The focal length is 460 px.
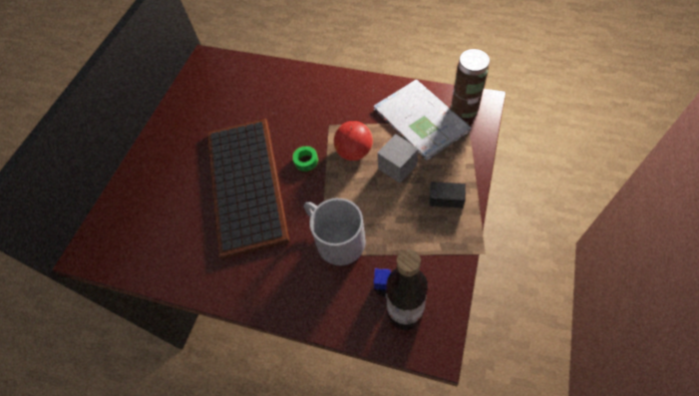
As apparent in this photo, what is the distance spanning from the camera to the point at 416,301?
0.643 meters

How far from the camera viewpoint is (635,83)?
1.794 m

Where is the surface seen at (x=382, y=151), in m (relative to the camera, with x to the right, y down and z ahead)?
(0.063, -0.090, 0.882)

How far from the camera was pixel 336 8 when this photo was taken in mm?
2165

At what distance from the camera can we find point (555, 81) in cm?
183.2

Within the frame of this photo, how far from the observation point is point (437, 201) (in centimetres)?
86.0

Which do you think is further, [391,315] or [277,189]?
[277,189]

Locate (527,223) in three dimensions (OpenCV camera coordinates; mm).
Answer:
(599, 87, 1531)

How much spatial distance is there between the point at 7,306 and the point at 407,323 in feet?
4.817

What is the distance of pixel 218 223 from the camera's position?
881 millimetres

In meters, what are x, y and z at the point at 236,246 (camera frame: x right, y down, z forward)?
(-0.207, 0.090, 0.850)

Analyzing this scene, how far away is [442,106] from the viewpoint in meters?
0.984

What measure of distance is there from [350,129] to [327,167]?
97mm

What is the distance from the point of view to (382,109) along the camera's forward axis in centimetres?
99.3

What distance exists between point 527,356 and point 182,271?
1.001 metres

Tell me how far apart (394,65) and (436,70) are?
0.587 ft

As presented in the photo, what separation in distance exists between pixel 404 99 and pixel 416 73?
3.203ft

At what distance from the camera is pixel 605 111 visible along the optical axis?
68.41 inches

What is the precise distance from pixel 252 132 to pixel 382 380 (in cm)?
80.6
